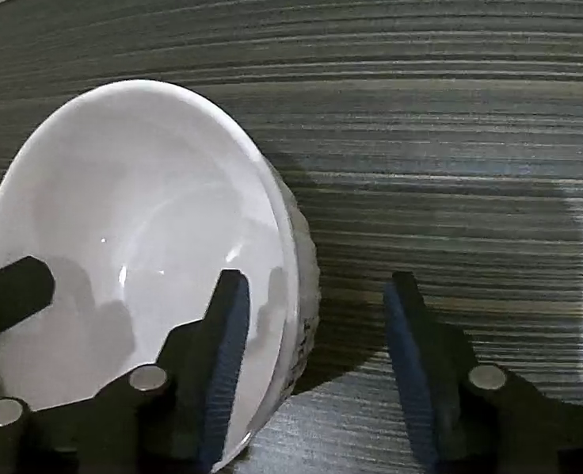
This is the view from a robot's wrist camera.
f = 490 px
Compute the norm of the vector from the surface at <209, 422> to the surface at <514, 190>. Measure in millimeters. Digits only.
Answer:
113
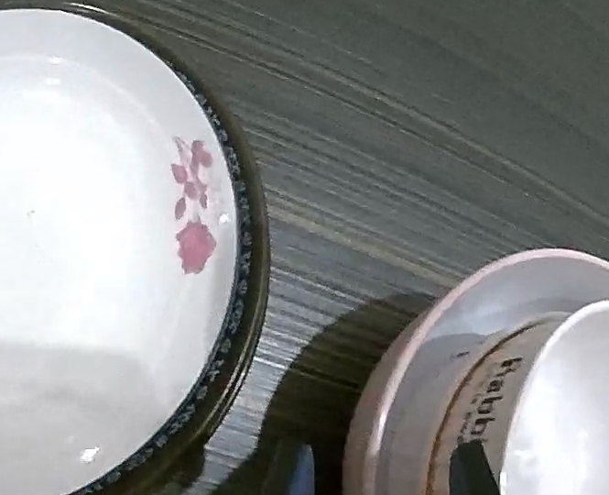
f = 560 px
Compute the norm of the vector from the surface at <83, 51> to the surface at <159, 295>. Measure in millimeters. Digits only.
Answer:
88
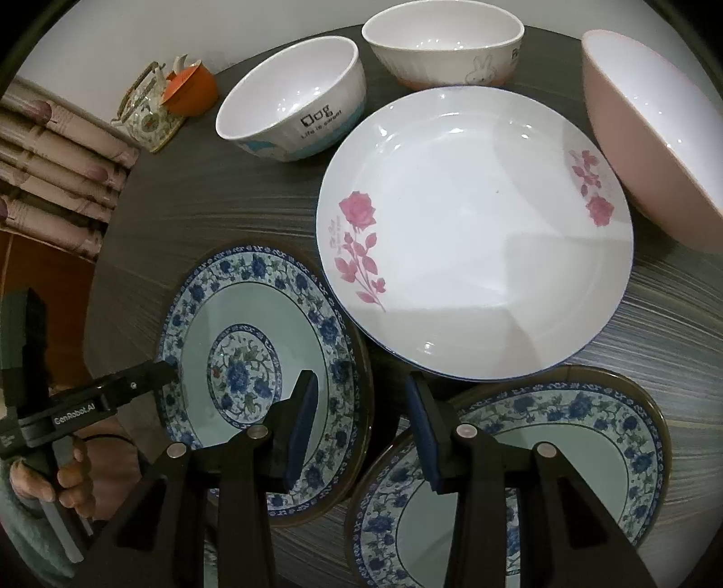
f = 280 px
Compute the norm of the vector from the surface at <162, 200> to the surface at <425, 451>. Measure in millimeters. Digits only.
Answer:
363
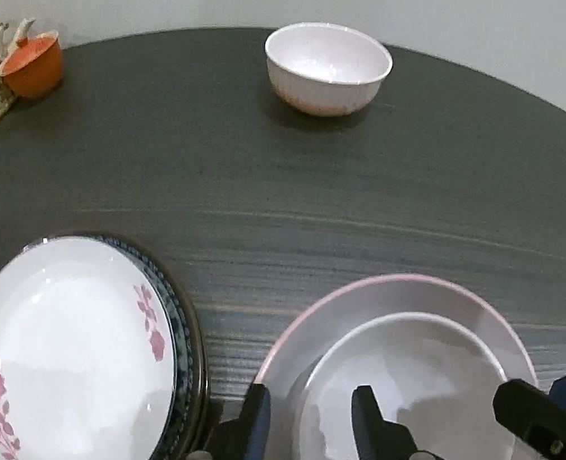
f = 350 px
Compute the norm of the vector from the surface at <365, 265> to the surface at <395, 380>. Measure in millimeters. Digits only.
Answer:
102
